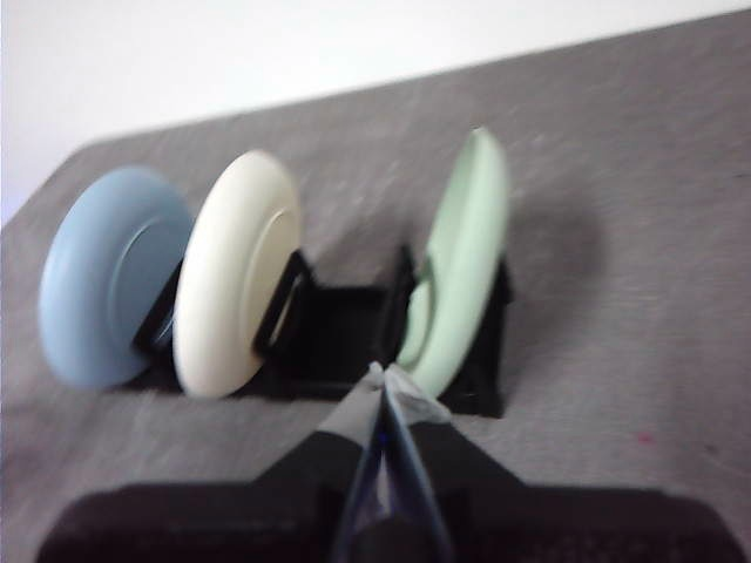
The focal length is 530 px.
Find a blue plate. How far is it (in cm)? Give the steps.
Position in the image: (121, 239)
Edge pixels: (73, 385), (144, 169)
Apparent size = sqrt((144 - 73)^2 + (385 - 169)^2) = 227 px
Actual size ≈ 18.6 cm
Depth = focal length * actual size / apparent size = 530 * 18.6 / 227 = 43.4 cm
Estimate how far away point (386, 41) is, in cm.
73.5
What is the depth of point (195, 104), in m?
0.881
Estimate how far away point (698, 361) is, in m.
0.363
